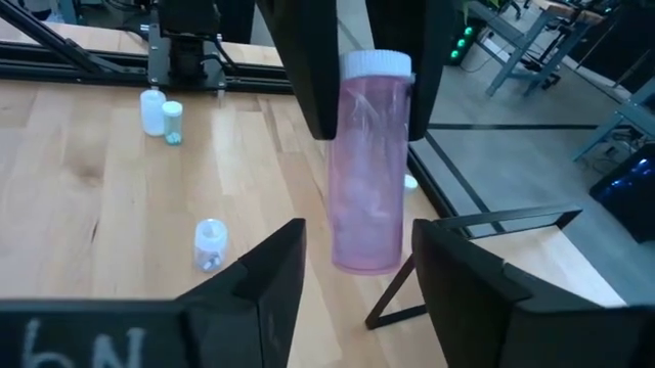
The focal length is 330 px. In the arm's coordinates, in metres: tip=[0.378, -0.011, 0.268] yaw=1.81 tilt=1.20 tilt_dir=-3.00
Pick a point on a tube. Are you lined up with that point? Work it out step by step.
Tube: at (366, 169)
Spot straight below the gripper: (359, 237)
Error right in the image ≈ -0.007 m (measured parallel to the ground, though from here the point appears right of the landing spot)
Error up in the image ≈ 0.003 m
Image right, in the arm's axes = (cos(yaw), sin(yaw)) = (cos(1.81), sin(1.81)) = (-0.237, 0.972)
Image up, in the arm's axes = (-sin(yaw), cos(yaw)) = (-0.972, -0.237)
Move = error right × image right + error up × image up = -0.007 × (-0.237, 0.972) + 0.003 × (-0.972, -0.237) = (-0.001, -0.008) m
Goal = tip + move = (0.378, -0.011) + (-0.001, -0.008) = (0.377, -0.019) m
Length of the move = √((-0.001)² + (-0.008)²) = 0.008 m
Lined up (within 0.02 m)? 0.008 < 0.02, so yes
